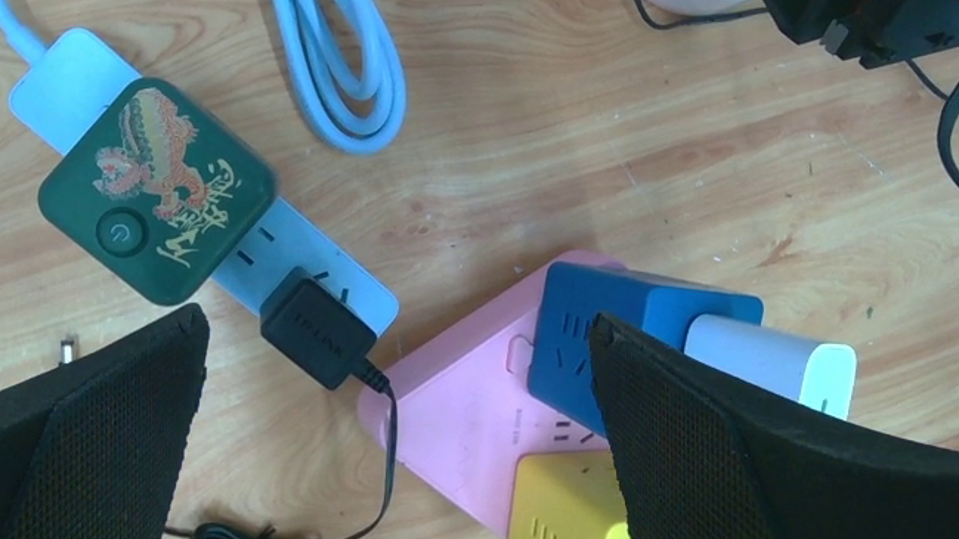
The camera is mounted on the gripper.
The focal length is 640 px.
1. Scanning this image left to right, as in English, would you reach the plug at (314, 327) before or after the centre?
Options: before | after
before
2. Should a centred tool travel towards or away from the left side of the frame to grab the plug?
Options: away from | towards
towards
